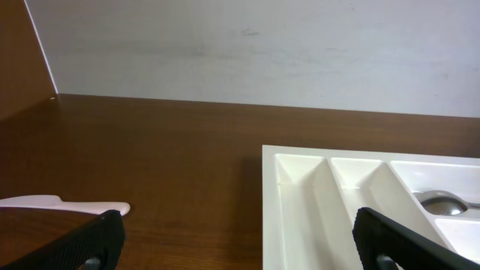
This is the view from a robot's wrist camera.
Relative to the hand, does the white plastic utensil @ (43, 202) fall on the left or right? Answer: The white plastic utensil @ (43, 202)? left.
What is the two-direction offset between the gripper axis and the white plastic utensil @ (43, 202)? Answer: It's 26.2 cm to the left and 14.8 cm down.
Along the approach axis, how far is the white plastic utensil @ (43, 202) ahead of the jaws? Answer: Looks like 17.7 cm.
